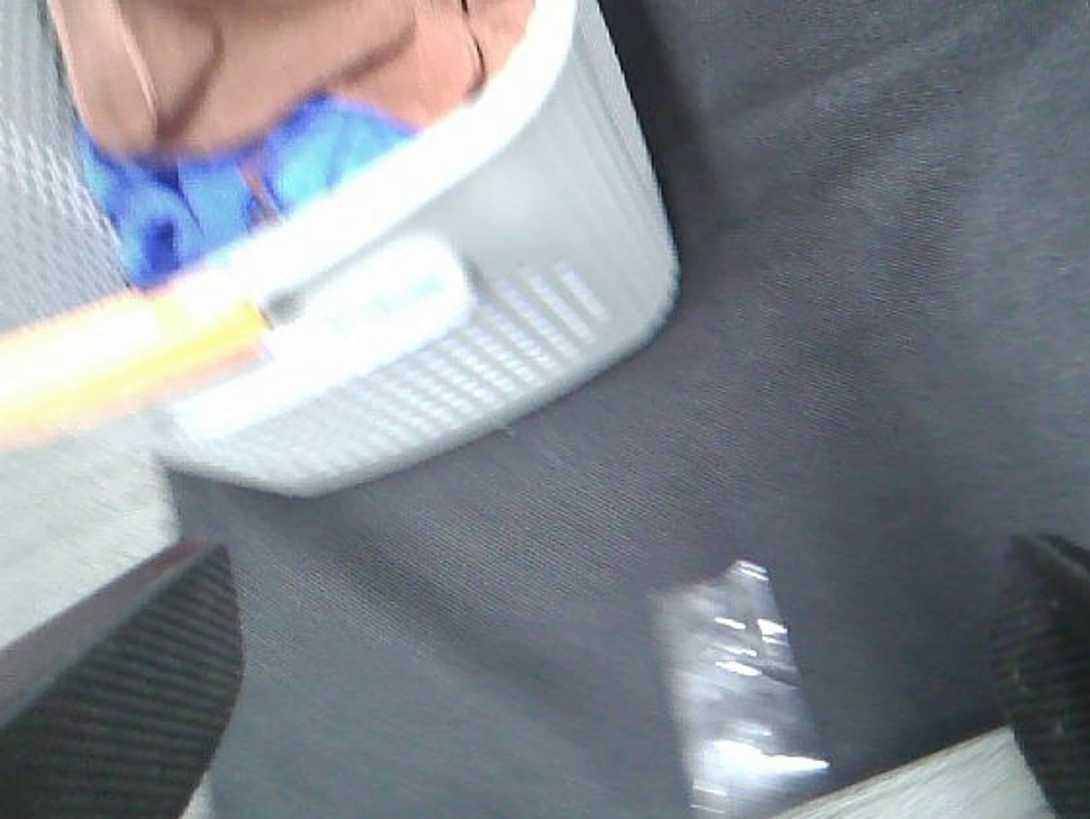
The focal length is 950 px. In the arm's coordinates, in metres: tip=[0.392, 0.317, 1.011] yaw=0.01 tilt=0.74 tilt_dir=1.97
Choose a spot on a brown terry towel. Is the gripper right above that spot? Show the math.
Brown terry towel: at (289, 28)
Spot straight below the gripper: (837, 648)
Error right in the image ~ -0.218 m
Error up in the image ~ 0.268 m
Image right, in the arm's axes = (cos(yaw), sin(yaw)) = (cos(0.01), sin(0.01)) = (1.000, 0.010)
Image up, in the arm's axes = (-sin(yaw), cos(yaw)) = (-0.010, 1.000)
Move = error right * image right + error up * image up = -0.218 * (1.000, 0.010) + 0.268 * (-0.010, 1.000) = (-0.221, 0.266) m
New position = tip + move = (0.392, 0.317) + (-0.221, 0.266) = (0.171, 0.583) m
Distance to move = sqrt((-0.221)**2 + 0.266**2) = 0.346 m
Lined up (within 0.02 m)? 0.346 >= 0.02, so no
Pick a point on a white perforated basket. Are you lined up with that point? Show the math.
White perforated basket: at (565, 297)
Spot straight below the gripper: (837, 648)
Error right in the image ~ -0.083 m
Error up in the image ~ 0.123 m
Image right, in the arm's axes = (cos(yaw), sin(yaw)) = (cos(0.01), sin(0.01)) = (1.000, 0.010)
Image up, in the arm's axes = (-sin(yaw), cos(yaw)) = (-0.010, 1.000)
Move = error right * image right + error up * image up = -0.083 * (1.000, 0.010) + 0.123 * (-0.010, 1.000) = (-0.084, 0.122) m
New position = tip + move = (0.392, 0.317) + (-0.084, 0.122) = (0.308, 0.439) m
Distance to move = sqrt((-0.084)**2 + 0.122**2) = 0.148 m
Lined up (within 0.02 m)? 0.148 >= 0.02, so no
